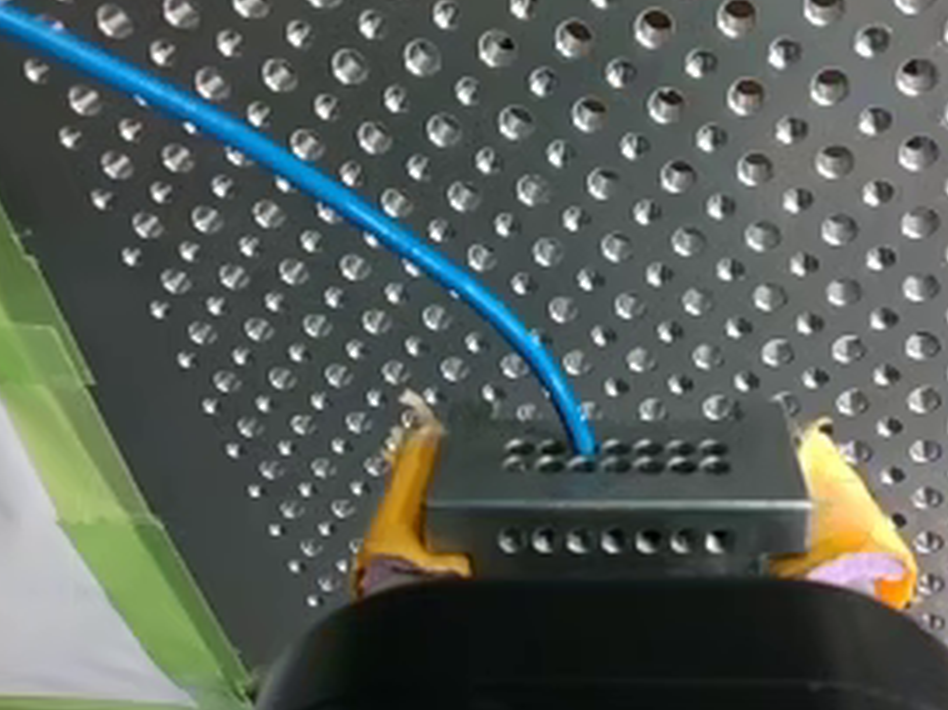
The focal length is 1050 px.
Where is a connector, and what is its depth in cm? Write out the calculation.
Location: (617, 473)
Edges: (428, 491), (802, 491)
Apparent size = 802 - 428 = 374 px
Physical size ≈ 4.1 cm
Distance = focal length × physical size / apparent size = 1050 × 4.1 / 374 = 11.5 cm
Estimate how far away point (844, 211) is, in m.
0.276
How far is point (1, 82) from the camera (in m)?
0.293
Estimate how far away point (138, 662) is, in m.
0.468
